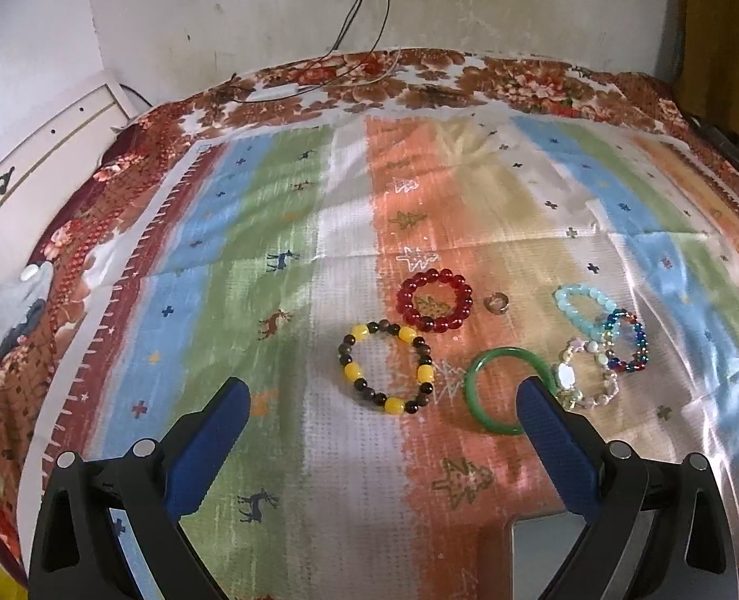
**Question:** Say how far point [641, 200] is from point [180, 499].
(A) 32.1cm
(B) 62.1cm
**Answer:** B

**Question:** Say how far point [238, 177] is from point [212, 419].
(A) 89.1cm
(B) 50.4cm
(C) 157.7cm
**Answer:** B

**Question:** Say how far point [314, 341] is from point [381, 362].
(A) 28.1cm
(B) 13.1cm
(C) 2.8cm
(D) 6.1cm
**Answer:** D

**Question:** Verify: point [641, 200] has smaller depth from the camera than point [212, 419].
(A) Yes
(B) No
**Answer:** B

**Question:** Please report the distance between the lens and point [238, 177].
(A) 100.4cm
(B) 49.1cm
**Answer:** B

**Question:** farther from camera: point [381, 362] or point [180, 499]?
(A) point [180, 499]
(B) point [381, 362]
**Answer:** B

